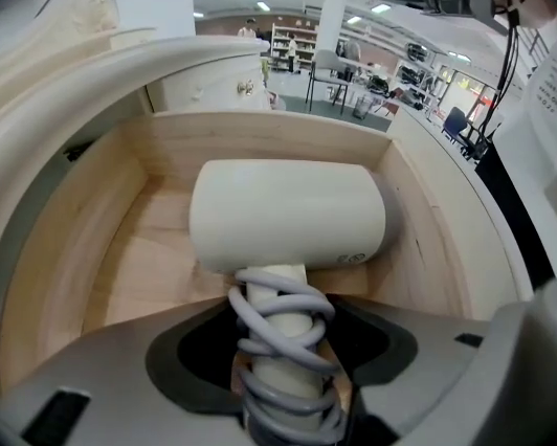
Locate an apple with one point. No apple in this image
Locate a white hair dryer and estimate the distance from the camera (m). (287, 213), 0.08 m
